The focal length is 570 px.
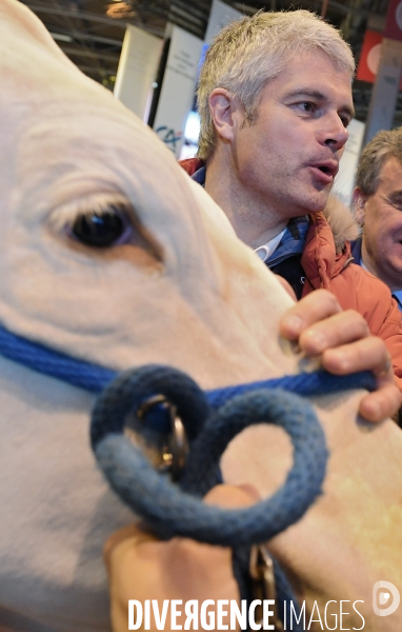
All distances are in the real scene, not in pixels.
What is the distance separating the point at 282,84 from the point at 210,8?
2824mm

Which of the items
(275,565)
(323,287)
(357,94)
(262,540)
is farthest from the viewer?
(357,94)

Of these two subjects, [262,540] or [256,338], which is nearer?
[262,540]

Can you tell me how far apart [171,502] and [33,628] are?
0.36 meters

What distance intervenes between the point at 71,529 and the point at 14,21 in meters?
0.52

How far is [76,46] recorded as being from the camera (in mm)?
5598

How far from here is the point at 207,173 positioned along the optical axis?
1.39m

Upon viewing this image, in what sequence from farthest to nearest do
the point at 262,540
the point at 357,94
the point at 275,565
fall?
1. the point at 357,94
2. the point at 275,565
3. the point at 262,540

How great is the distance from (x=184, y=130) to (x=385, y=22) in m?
1.46

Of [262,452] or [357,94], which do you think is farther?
[357,94]

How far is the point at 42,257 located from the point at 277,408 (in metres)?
0.23

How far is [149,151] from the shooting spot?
522 millimetres

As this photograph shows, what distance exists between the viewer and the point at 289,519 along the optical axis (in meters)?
0.38

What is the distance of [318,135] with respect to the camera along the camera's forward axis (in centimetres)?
125

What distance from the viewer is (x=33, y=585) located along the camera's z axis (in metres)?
0.50

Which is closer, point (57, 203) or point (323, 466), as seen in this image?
point (323, 466)

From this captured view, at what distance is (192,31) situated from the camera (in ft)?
12.8

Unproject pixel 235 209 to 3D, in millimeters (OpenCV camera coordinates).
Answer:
(76, -237, 1273)

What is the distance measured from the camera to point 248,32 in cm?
133

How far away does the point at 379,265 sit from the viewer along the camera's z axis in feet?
6.53

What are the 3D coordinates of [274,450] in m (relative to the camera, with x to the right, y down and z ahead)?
(0.07, 0.12, 0.52)

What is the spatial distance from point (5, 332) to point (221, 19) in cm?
354

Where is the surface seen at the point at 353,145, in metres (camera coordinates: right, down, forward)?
(1.12, -1.25, 4.23)
